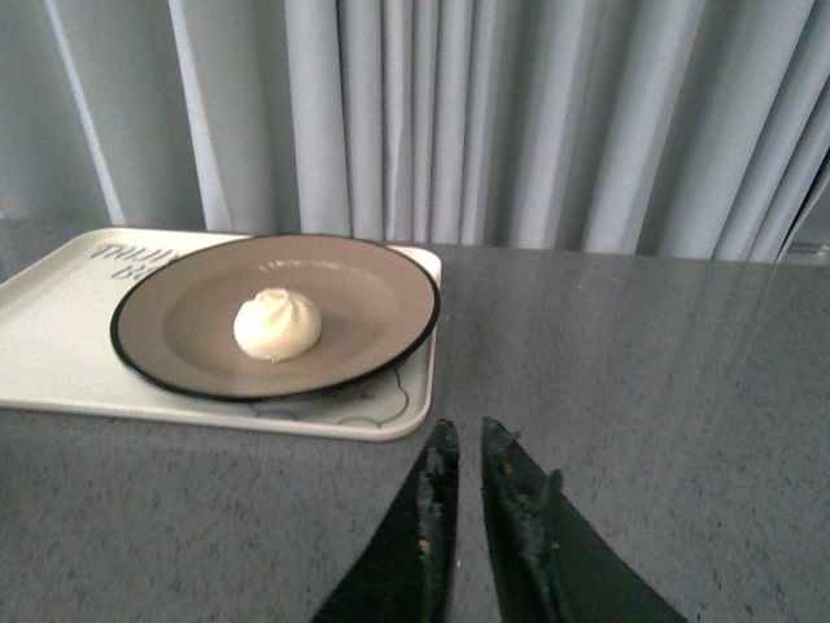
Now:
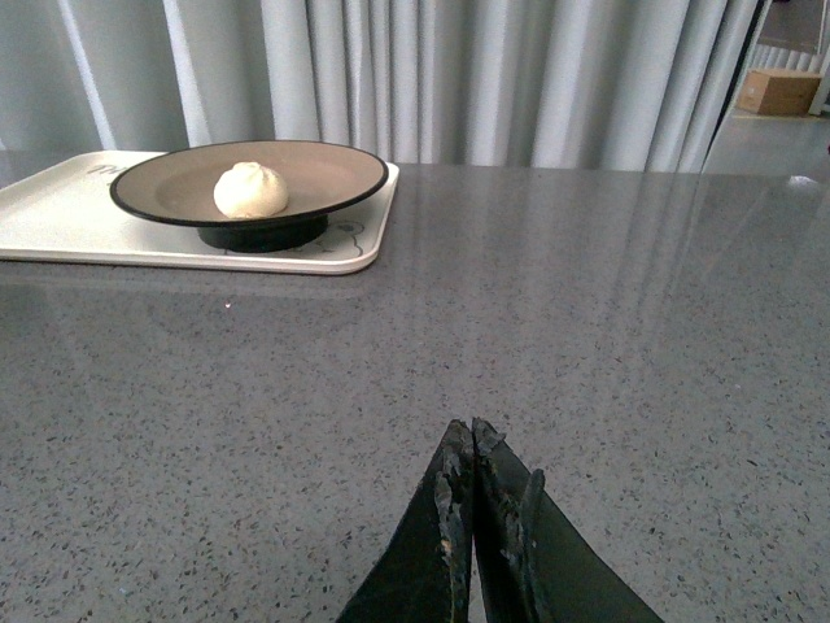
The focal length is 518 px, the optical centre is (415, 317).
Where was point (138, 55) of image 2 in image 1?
[151, 122]
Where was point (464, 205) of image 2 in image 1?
[519, 316]
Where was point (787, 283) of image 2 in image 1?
out of view
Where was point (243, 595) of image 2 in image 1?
out of view
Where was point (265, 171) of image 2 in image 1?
[294, 303]
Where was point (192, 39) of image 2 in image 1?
[211, 111]
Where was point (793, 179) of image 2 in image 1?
out of view
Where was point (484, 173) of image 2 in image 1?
[533, 259]
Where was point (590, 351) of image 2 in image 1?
[714, 594]
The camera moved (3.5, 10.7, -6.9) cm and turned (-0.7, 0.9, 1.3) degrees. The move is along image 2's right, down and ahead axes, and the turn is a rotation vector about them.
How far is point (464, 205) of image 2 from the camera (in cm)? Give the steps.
Same point in image 1: (519, 316)
Lens distortion: small
Corrected for the turn = (519, 316) rotated by (0.7, -0.9, -1.3) degrees = (510, 307)
Disparity in y = 307 - 205 = 102 px
Pixels from centre = 307 - 317 = -10 px
Depth = (focal length * move down - pixels from centre * move ahead) / disparity = (518 * 10.7 - (-10) * (-6.9)) / 102 = (5542.6 - 69) / 102 = 5473.6 / 102 = 53.7 cm
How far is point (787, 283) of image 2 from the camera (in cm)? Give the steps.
Same point in image 1: out of view, so can't triangulate
Estimated depth ≈ 40.1 cm
